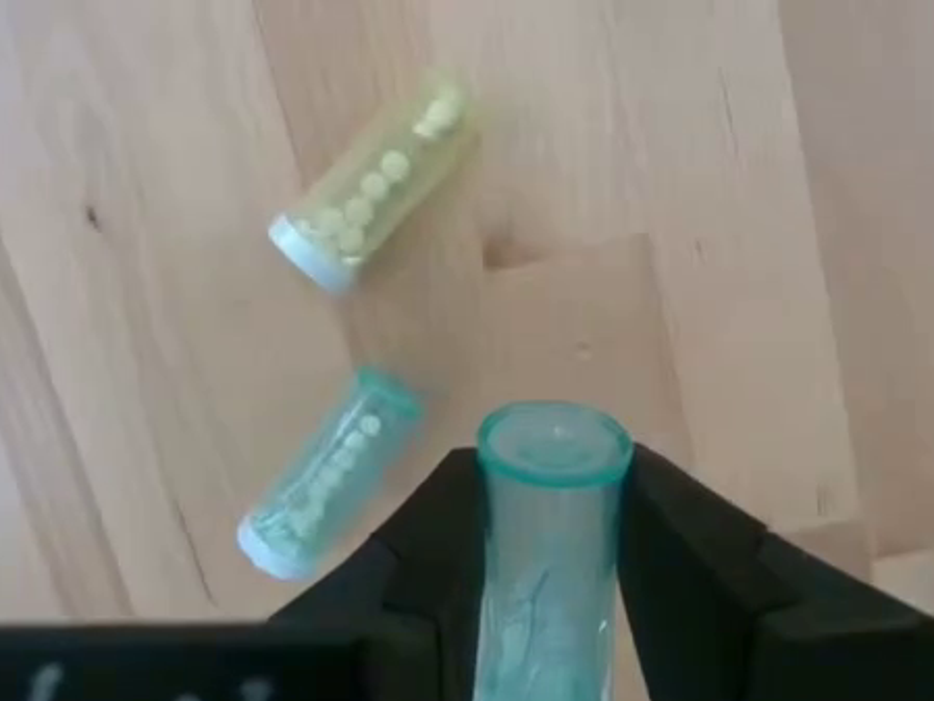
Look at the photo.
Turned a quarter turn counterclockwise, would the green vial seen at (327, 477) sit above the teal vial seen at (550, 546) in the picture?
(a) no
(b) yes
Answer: a
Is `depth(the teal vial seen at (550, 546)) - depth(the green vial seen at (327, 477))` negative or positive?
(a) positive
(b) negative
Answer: b
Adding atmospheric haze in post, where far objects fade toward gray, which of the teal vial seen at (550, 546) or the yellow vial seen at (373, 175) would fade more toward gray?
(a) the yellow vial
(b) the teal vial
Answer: a
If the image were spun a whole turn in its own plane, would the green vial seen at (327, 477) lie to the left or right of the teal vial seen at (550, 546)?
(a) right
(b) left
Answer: b
